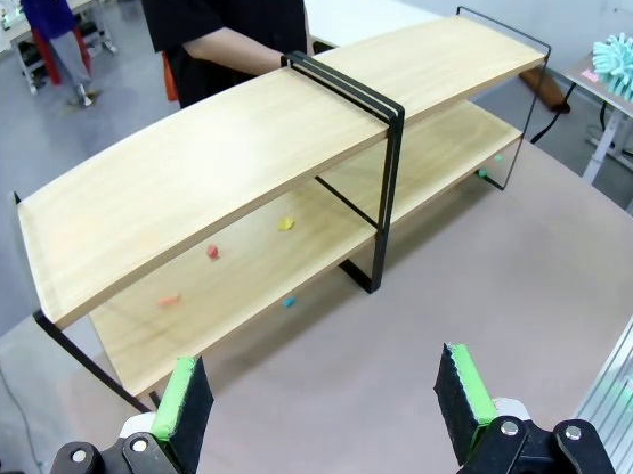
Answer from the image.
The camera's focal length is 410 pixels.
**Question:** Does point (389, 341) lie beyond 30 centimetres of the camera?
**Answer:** Yes.

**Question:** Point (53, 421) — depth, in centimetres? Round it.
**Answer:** 122 centimetres.

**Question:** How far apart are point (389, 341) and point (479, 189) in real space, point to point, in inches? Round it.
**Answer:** 17 inches.

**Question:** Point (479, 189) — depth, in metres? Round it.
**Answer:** 0.86 metres.

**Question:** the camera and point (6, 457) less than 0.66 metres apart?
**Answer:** No.

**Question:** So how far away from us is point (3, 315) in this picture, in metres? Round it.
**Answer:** 1.51 metres.

